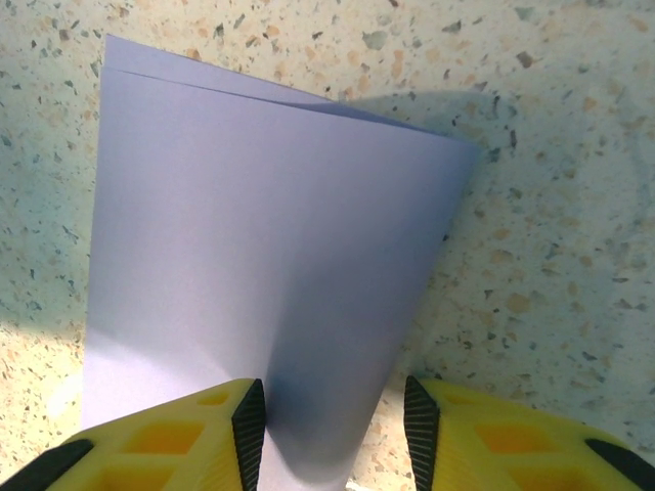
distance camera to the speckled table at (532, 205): 75 mm
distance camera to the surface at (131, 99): 100 mm
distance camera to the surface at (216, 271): 103 mm
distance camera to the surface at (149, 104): 98 mm
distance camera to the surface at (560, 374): 81 mm
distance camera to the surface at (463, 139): 76 mm
